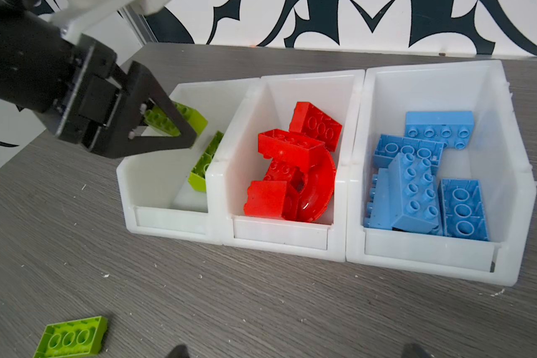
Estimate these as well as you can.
**Question:** Cutting the print down the middle and keeping only the left piece, would you still have most of the lime green lego @ <71, 340>?
**Answer:** yes

**Question:** Someone faces the lens and wants the green brick @ <157, 118>. Starting from the lime green lego @ <71, 340>, which way should they reach, their left or right?
**Answer:** left

